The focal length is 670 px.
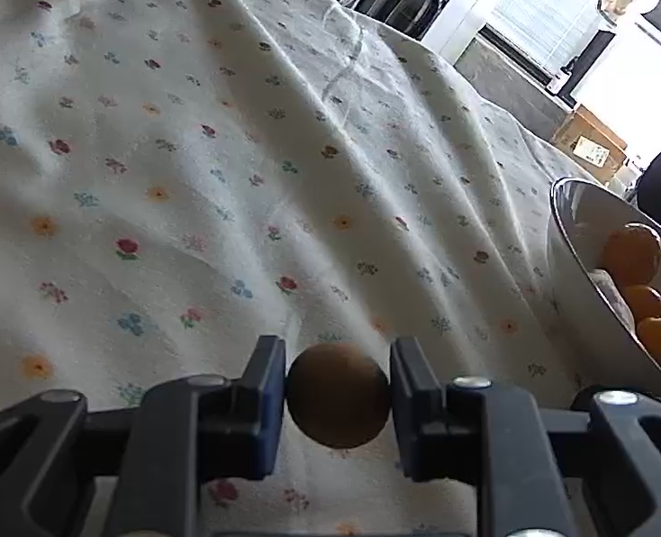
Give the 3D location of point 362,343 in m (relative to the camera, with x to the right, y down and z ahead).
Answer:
(0.010, 0.025, 0.218)

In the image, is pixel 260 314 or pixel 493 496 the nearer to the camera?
pixel 493 496

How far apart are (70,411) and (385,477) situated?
11.3cm

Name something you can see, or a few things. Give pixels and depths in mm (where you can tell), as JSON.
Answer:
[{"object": "white bowl", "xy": [575, 250]}, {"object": "small brown fruit", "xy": [338, 395], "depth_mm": 135}, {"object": "floral tablecloth", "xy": [8, 168], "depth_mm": 179}]

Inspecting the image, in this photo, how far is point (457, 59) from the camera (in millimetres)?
2732

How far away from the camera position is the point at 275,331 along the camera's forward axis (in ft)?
0.660

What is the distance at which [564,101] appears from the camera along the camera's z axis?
263.1 centimetres

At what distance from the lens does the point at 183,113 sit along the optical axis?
258 mm

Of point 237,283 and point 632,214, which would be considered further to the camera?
point 632,214

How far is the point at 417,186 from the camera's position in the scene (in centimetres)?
32.9

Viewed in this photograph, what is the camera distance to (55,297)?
0.163 m

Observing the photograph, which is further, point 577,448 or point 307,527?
point 307,527

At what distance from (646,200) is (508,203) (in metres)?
1.020

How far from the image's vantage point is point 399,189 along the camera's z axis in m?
0.321

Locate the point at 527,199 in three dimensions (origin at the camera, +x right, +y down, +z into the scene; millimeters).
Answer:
(123, -42, 407)

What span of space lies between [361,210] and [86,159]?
0.367 feet

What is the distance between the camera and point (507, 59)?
2.678 metres

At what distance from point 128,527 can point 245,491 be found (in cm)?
9.2
